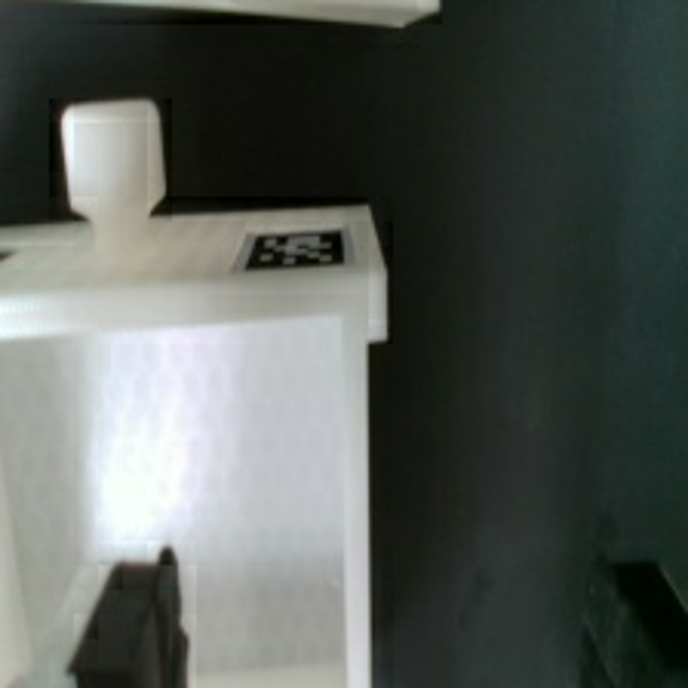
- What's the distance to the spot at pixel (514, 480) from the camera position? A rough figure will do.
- Approximately 15 cm.
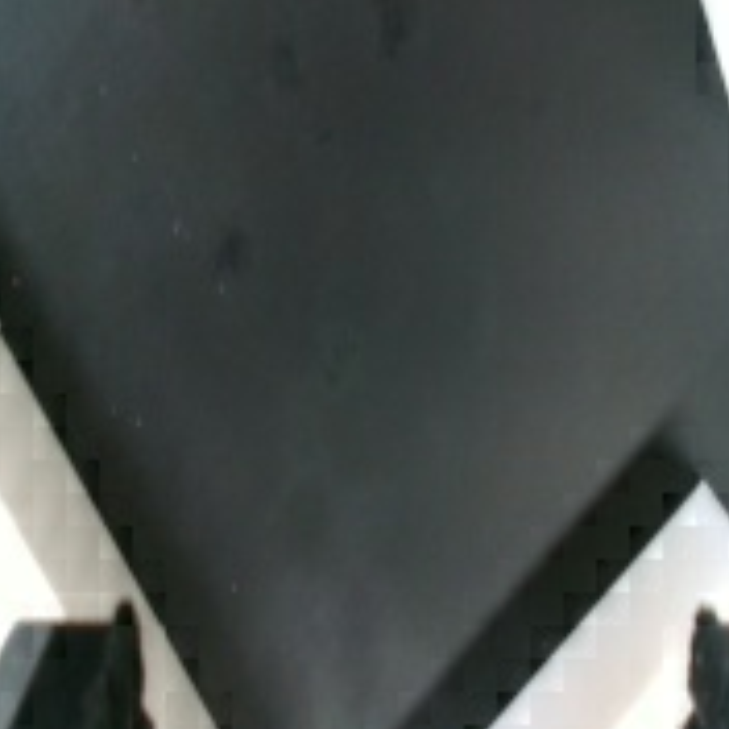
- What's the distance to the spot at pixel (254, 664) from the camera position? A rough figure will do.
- Approximately 21 cm.
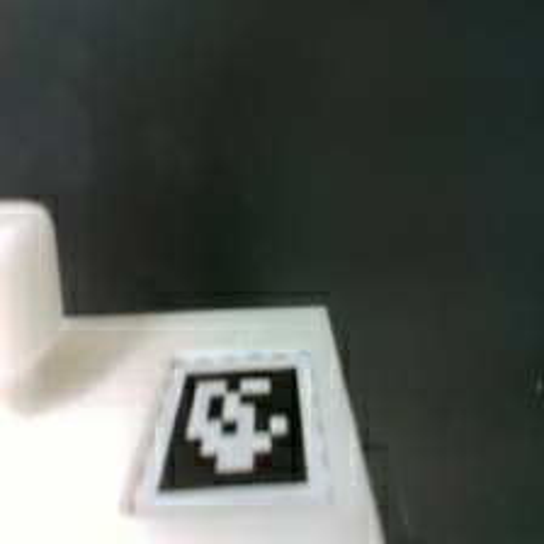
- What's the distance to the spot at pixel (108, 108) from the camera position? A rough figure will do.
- Approximately 13 cm.
